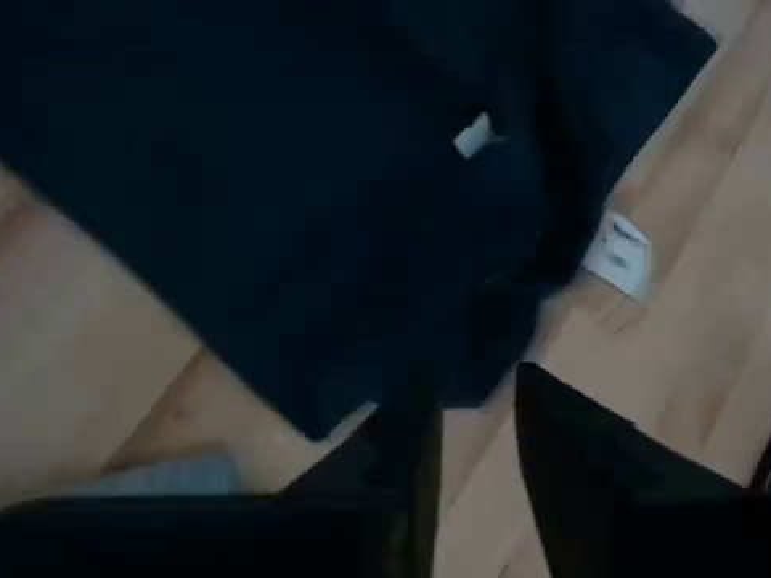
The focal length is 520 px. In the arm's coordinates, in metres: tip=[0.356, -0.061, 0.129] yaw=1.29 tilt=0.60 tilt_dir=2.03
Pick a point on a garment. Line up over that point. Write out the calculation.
Garment: pixel (232, 129)
Going straight down, the gripper lands at: (325, 350)
Error right in the image ≈ -0.040 m
Error up in the image ≈ 0.092 m
Image right, in the arm's axes = (cos(yaw), sin(yaw)) = (cos(1.29), sin(1.29)) = (0.277, 0.961)
Image up, in the arm's axes = (-sin(yaw), cos(yaw)) = (-0.961, 0.277)
Move = error right * image right + error up * image up = -0.040 * (0.277, 0.961) + 0.092 * (-0.961, 0.277) = (-0.099, -0.013) m
Target = tip + move = (0.356, -0.061) + (-0.099, -0.013) = (0.257, -0.074) m
Distance to move = sqrt((-0.099)^2 + (-0.013)^2) = 0.100 m
Lined up before the move (within 0.02 m)? 0.100 >= 0.02, so no
